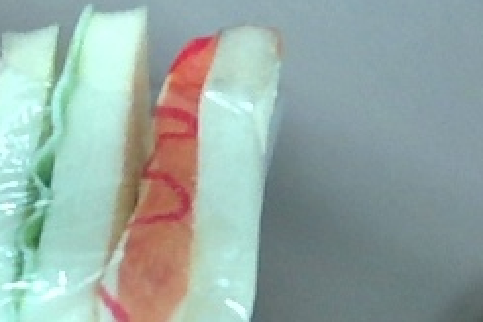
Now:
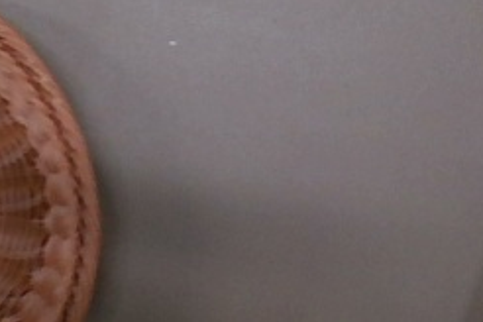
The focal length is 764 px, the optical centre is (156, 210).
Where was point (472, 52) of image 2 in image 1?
out of view
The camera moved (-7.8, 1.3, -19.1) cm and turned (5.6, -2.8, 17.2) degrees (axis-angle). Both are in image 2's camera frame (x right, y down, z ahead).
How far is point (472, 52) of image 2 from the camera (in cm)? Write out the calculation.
Match in image 1: out of view, so can't triangulate
Depth ≈ 45.4 cm
